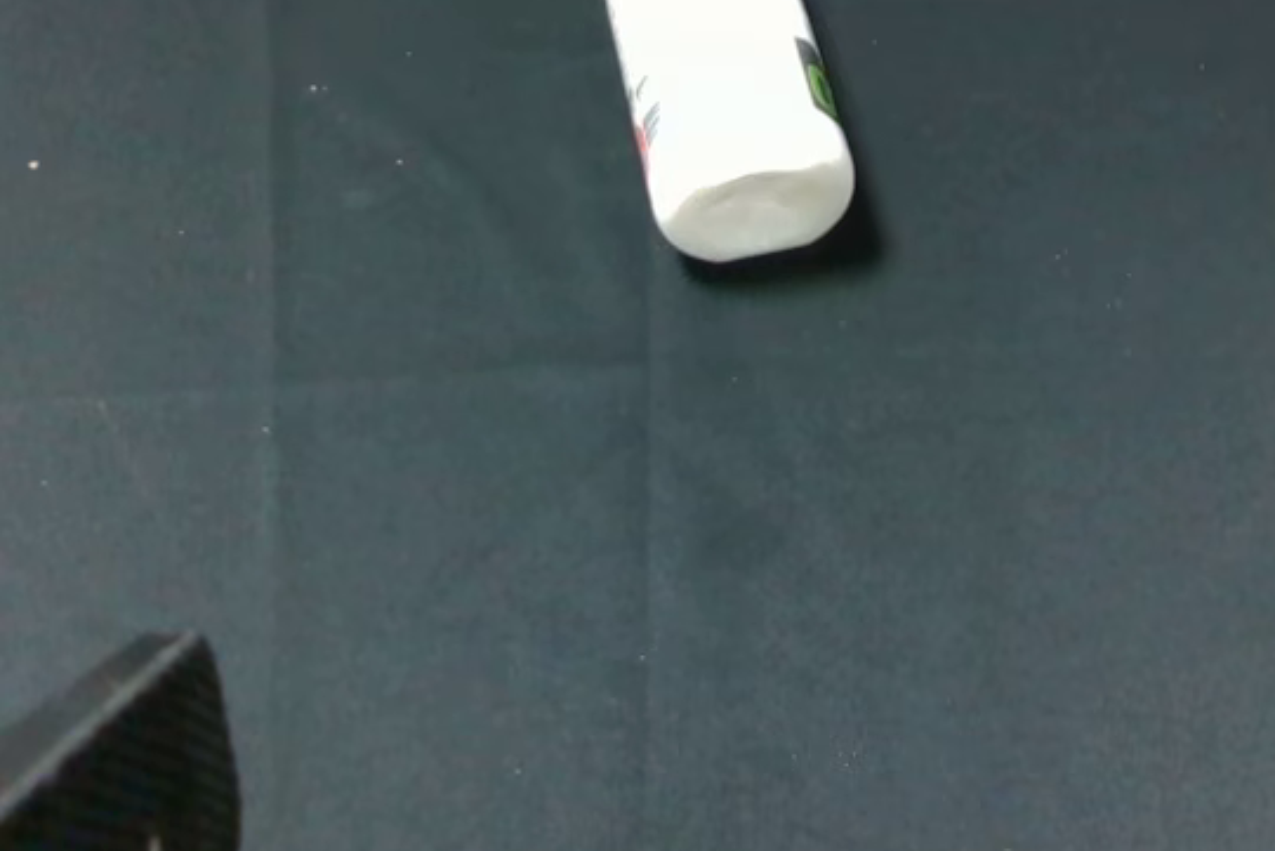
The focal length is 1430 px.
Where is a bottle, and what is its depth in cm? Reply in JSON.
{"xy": [745, 159], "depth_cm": 38.6}
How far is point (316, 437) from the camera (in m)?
0.39
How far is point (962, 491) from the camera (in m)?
0.38
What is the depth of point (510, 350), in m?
0.40
